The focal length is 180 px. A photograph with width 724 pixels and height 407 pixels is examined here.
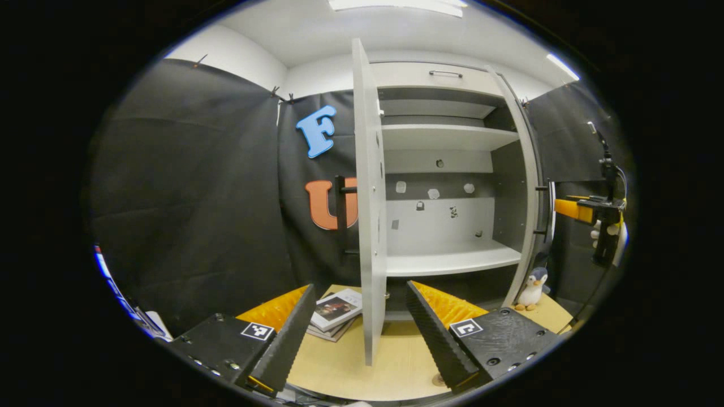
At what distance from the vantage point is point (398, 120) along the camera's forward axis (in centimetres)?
63.7

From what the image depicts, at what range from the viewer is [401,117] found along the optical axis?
63.3 centimetres

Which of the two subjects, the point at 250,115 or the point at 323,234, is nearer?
the point at 250,115

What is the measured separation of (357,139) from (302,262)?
3.385ft

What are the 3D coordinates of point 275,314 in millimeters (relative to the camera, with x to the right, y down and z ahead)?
(-56, 79, 87)

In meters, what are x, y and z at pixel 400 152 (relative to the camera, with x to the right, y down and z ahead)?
(0.154, -0.240, 0.668)

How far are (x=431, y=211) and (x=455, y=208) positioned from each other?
10.2 cm

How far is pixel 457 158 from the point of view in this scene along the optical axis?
63.2 cm

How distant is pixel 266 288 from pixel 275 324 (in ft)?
3.112

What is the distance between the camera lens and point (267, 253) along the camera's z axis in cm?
83.3

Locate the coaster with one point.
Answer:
(436, 380)

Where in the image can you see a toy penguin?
[533, 288]

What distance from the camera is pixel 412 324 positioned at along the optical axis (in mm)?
535

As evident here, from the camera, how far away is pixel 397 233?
27.42 inches

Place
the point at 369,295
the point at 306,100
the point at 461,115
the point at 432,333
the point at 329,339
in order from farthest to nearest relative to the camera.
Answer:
the point at 306,100
the point at 461,115
the point at 329,339
the point at 369,295
the point at 432,333

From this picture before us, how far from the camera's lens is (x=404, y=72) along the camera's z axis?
38.2cm

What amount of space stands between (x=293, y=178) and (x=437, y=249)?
0.842 m

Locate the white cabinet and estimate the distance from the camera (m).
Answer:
(452,164), 0.637 m

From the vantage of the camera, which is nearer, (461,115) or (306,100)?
(461,115)

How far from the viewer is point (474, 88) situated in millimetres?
346

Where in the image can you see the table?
(345,367)
